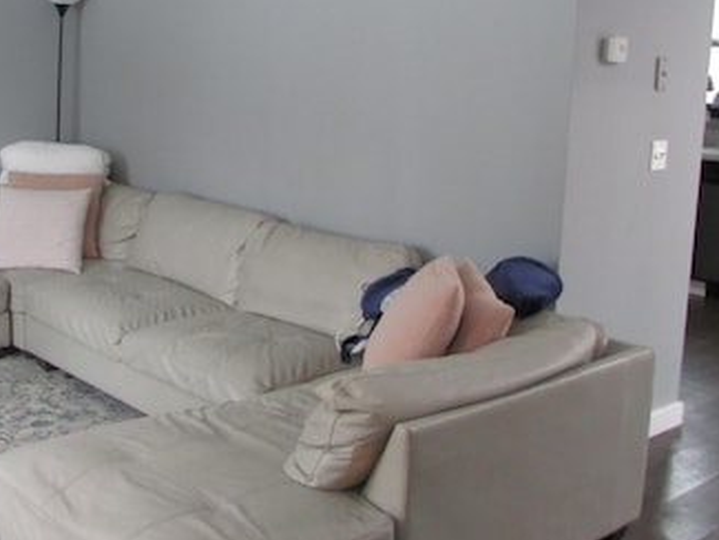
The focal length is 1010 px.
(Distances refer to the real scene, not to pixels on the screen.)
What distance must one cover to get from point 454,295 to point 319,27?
1.77m

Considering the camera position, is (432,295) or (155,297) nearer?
(432,295)

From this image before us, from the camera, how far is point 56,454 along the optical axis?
8.53 feet

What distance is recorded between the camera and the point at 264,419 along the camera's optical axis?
2.93 meters

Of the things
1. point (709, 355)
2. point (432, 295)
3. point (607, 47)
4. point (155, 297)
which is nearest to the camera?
point (432, 295)

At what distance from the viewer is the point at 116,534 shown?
2234mm

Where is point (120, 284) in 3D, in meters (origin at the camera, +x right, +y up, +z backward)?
(-1.05, -0.06, -4.39)

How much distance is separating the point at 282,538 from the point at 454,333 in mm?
865

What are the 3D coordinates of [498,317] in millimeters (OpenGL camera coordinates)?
(389, -131, -2924)

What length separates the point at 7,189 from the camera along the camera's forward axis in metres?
4.85

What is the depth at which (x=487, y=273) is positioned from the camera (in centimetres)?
355

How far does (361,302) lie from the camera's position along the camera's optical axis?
12.0ft

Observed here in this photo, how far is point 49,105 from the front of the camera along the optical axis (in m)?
5.55

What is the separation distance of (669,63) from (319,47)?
1360 millimetres

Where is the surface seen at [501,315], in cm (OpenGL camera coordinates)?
(40, -12, -293)

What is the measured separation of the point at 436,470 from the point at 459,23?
1.80m

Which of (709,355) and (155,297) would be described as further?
(709,355)

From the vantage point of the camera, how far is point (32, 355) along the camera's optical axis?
4.64 m

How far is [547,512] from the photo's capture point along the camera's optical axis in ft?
9.35

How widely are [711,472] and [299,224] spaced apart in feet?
6.13

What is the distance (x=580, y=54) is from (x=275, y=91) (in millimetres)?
1526

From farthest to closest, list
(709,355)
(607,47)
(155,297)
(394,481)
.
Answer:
(709,355), (155,297), (607,47), (394,481)

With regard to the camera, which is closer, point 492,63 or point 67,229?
point 492,63
